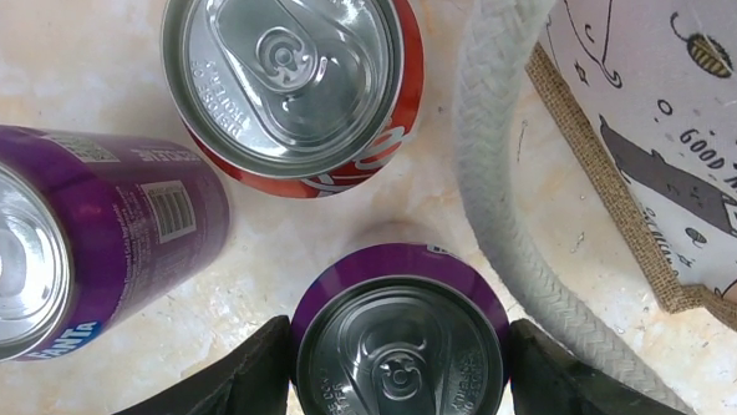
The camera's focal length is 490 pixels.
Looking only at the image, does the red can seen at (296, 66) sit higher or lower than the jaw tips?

higher

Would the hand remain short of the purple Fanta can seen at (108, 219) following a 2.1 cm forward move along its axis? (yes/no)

no

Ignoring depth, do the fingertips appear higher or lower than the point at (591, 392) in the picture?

higher

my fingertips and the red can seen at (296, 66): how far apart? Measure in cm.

8.0

